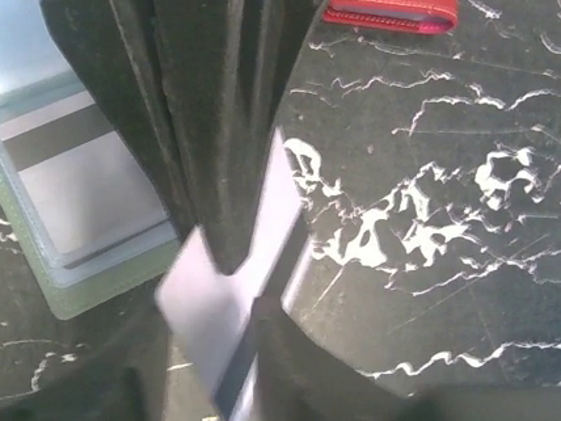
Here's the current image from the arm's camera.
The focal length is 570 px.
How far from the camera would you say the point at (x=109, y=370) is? 0.090 m
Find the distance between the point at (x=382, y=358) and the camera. 0.274 m
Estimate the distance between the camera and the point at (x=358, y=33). 0.286 m
